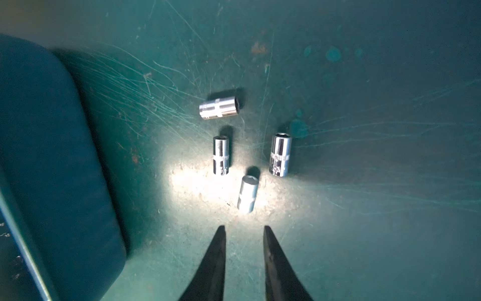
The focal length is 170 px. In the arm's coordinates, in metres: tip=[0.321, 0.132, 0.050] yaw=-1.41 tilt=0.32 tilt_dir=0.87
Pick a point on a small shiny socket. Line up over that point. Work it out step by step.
Small shiny socket: at (249, 185)
Spot straight below the gripper: (249, 209)
Offset right in the image ≈ 0.000 m
Offset up in the image ≈ 0.018 m
Image right, in the arm's axes = (cos(yaw), sin(yaw)) = (cos(-1.41), sin(-1.41)) = (0.160, -0.987)
Image up, in the arm's axes = (-sin(yaw), cos(yaw)) = (0.987, 0.160)
Move = offset right × image right + offset up × image up = 0.000 × (0.160, -0.987) + 0.018 × (0.987, 0.160) = (0.018, 0.003) m
New position = tip + move = (0.321, 0.132) + (0.018, 0.003) = (0.339, 0.135) m
Length of the move = √(0.018² + 0.003²) = 0.018 m
Lined up before the move (within 0.02 m)? 0.018 < 0.02, so yes
